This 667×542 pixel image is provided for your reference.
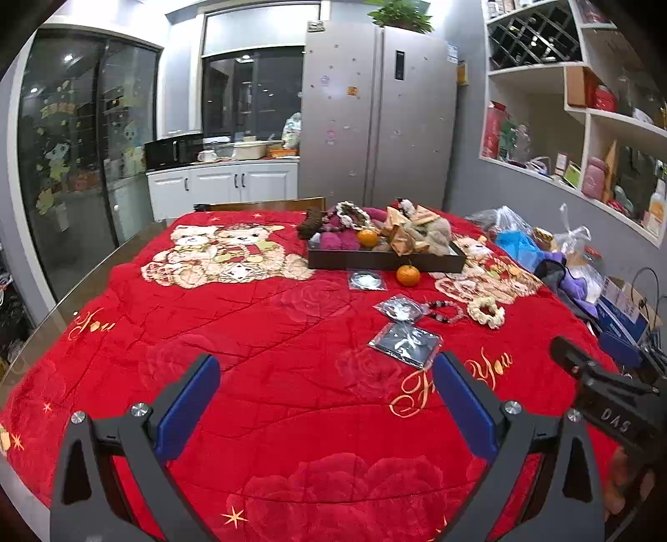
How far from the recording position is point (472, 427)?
0.222ft

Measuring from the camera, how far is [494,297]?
39.4 cm

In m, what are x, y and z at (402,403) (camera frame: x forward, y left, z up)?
(0.230, -0.075, -0.125)

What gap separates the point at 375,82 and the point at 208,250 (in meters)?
1.264

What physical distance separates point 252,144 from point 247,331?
1796mm

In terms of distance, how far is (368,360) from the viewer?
0.913ft

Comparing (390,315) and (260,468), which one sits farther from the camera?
(390,315)

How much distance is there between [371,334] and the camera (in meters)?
0.315

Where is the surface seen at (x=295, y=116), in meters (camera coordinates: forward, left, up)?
(1.653, 0.238, 1.225)

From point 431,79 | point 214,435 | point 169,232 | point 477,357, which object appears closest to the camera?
point 214,435

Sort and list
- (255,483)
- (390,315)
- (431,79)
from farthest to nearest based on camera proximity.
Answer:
(431,79), (390,315), (255,483)

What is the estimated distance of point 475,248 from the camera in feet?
1.750

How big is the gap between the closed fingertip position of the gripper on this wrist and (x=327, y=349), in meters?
0.167

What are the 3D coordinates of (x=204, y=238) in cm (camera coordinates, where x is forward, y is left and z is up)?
(54.0, 28.4, 9.4)

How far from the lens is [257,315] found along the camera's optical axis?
13.29 inches

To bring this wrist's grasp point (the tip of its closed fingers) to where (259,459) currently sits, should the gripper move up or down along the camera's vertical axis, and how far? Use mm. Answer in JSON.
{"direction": "down", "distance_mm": 120}

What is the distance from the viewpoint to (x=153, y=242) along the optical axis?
50.4 centimetres

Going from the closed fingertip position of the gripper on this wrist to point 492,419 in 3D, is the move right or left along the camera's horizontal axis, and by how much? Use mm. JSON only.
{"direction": "right", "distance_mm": 52}

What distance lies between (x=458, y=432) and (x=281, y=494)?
0.174 meters

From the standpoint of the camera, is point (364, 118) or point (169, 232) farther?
point (364, 118)

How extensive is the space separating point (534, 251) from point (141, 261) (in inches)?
34.81

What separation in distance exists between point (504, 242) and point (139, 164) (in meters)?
2.593

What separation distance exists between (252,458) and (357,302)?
0.843ft

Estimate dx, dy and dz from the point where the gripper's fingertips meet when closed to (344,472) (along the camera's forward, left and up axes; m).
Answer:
(0.039, -0.015, -0.127)

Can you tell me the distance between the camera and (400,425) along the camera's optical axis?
0.208 metres

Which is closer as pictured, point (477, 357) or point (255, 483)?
point (255, 483)

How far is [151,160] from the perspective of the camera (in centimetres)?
158.2
